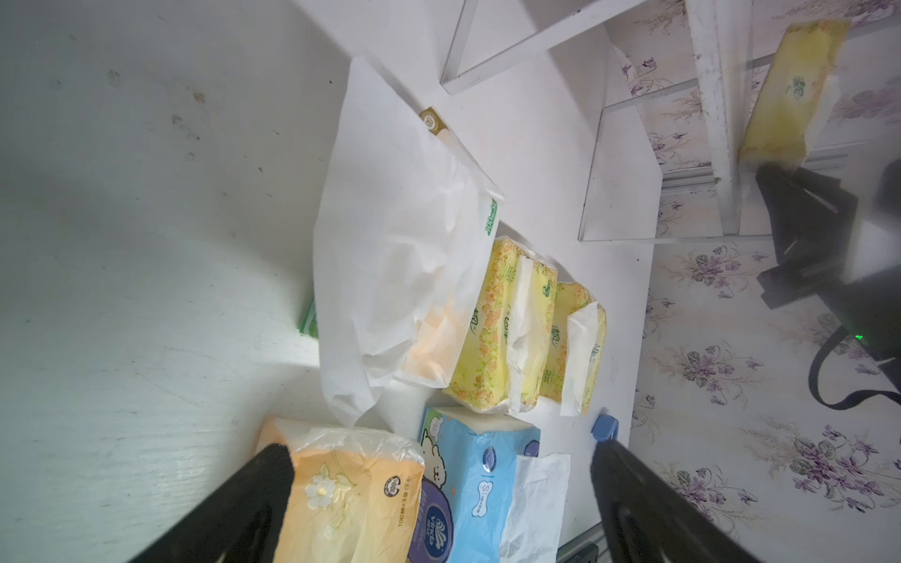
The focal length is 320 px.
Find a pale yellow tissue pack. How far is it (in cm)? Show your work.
Position in the image: (508, 337)
Edge pixels: (485, 411), (537, 258)
Apparent size = sqrt((537 - 485)^2 + (411 - 258)^2) = 162 px
Actual size: about 13.1 cm
Depth = focal length * actual size / apparent size = 320 * 13.1 / 162 = 25.9 cm
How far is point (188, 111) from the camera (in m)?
0.14
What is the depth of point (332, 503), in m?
0.16
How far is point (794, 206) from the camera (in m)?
0.25
